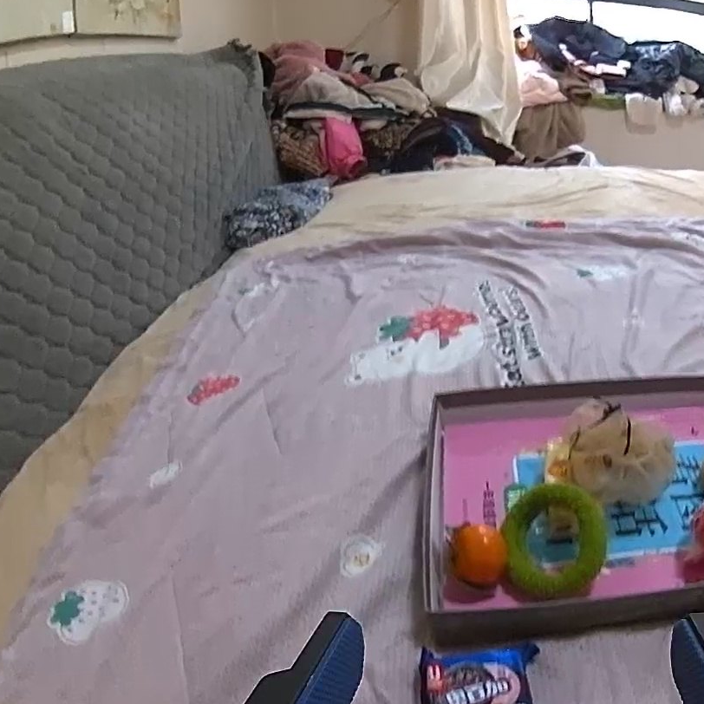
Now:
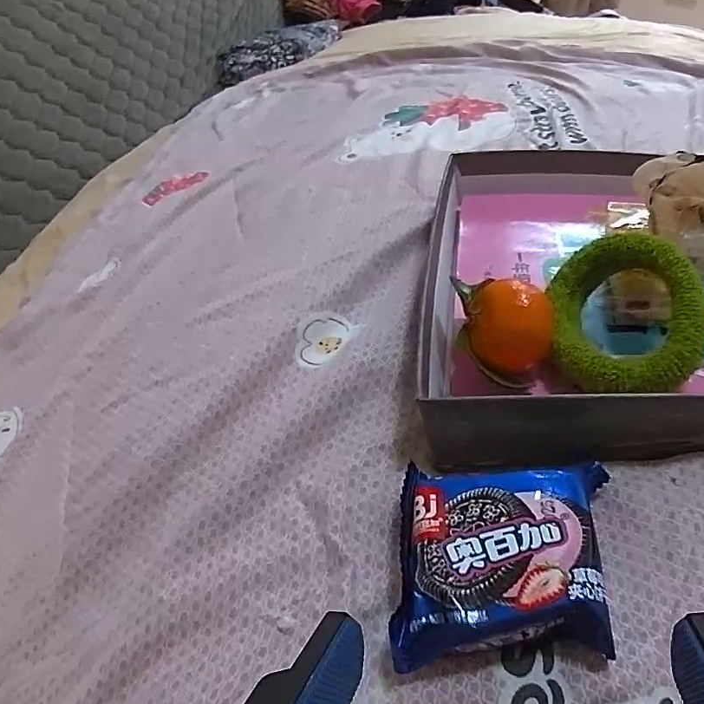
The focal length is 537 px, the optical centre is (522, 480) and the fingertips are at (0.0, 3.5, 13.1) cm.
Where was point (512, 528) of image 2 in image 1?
[481, 684]
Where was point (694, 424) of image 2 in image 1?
[595, 613]
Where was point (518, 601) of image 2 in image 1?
out of view
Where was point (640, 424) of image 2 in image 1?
[560, 616]
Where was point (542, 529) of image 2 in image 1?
[498, 684]
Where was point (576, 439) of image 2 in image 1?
[520, 626]
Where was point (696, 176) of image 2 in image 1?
[601, 433]
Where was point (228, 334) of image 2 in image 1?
[288, 545]
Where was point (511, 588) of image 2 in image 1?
out of view
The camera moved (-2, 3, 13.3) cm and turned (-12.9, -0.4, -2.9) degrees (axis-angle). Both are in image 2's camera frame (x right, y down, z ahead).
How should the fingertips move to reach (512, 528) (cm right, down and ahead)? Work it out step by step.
Match in image 1: (481, 684)
Lens distortion: small
With the camera's turn undone = (481, 684) rotated by (12.9, 0.4, 2.9) degrees = (480, 552)
Shift in x = 480 - 512 = -32 px
Pixels from centre = 480 - 522 = -42 px
Depth = (focal length × move right - pixels from centre × move ahead) / shift = (537 × (-2) - (-42) × 13.3) / (-32) = (-1074 - (-558.6)) / (-32) = -515.4 / (-32) = 16.1 cm
Right of the camera = (x - centre x) × depth / focal length = (512 - 522) × 16.1 / 537 = -0.3 cm
Down from the camera = (y - centre y) × depth / focal length = (528 - 480) × 16.1 / 537 = 1.4 cm
From the fingertips = (right, down, depth) - fingertips = (-0.3, 1.4, 16.1) - (0.0, 3.5, 13.1) = (-0.3, -2.1, 3.0) cm
Would closing now pinch that exact spot? no
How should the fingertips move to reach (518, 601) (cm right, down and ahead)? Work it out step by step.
Match in image 1: out of view, so can't triangulate
Depth ≈ 14.3 cm
Right of the camera = (x - centre x) × depth / focal length = (518 - 522) × 14.3 / 537 = -0.1 cm
Down from the camera = (y - centre y) × depth / focal length = (601 - 480) × 14.3 / 537 = 3.2 cm
From the fingertips = (right, down, depth) - fingertips = (-0.1, 3.2, 14.3) - (0.0, 3.5, 13.1) = (-0.1, -0.3, 1.2) cm
Would closing now pinch that exact spot? maybe
